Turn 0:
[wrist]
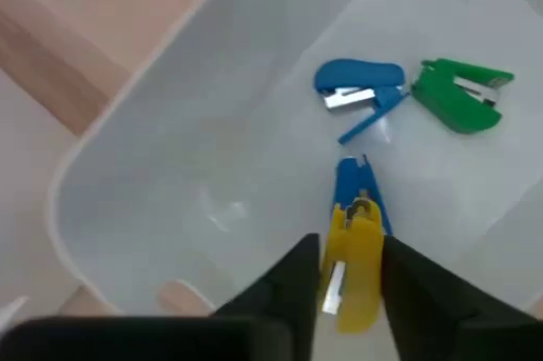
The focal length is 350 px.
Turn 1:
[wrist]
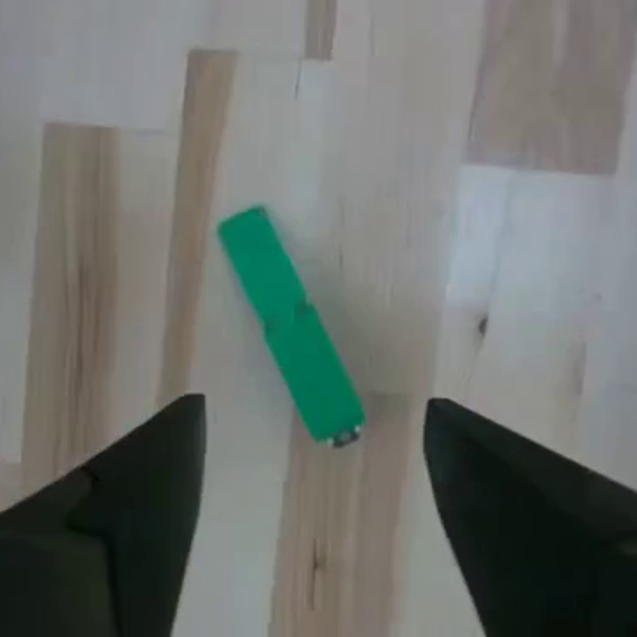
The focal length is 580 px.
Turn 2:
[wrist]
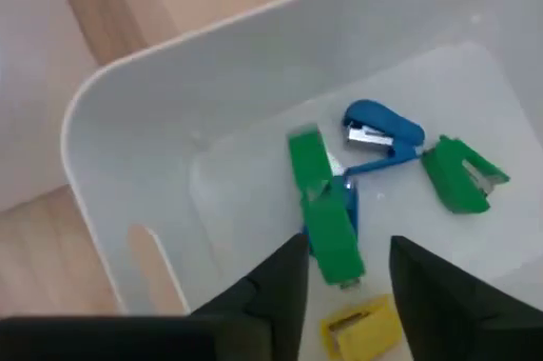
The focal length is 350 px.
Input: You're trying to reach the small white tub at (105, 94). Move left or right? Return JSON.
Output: {"result": "left"}
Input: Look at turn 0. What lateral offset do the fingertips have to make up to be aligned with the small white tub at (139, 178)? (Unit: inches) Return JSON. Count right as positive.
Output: {"right_in": -3.0}
